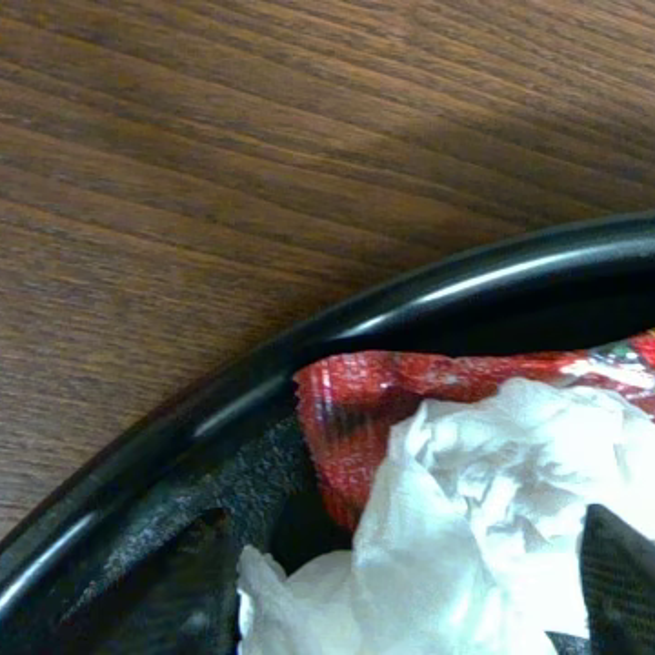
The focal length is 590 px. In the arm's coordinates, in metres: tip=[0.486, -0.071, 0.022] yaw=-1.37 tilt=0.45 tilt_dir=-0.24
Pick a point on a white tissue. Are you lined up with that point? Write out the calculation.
White tissue: pixel (455, 581)
Going straight down, the gripper lands at: (404, 537)
Error right in the picture ~ 0.007 m
Error up in the picture ~ -0.006 m
Picture right, in the arm's axes = (cos(yaw), sin(yaw)) = (cos(-1.37), sin(-1.37)) = (0.199, -0.980)
Picture up, in the arm's axes = (-sin(yaw), cos(yaw)) = (0.980, 0.199)
Move = error right * picture right + error up * picture up = 0.007 * (0.199, -0.980) + (-0.006) * (0.980, 0.199) = (-0.004, -0.008) m
Goal = tip + move = (0.486, -0.071) + (-0.004, -0.008) = (0.482, -0.079) m
Distance to move = sqrt((-0.004)**2 + (-0.008)**2) = 0.009 m
Lined up (within 0.02 m)? 0.009 < 0.02, so yes
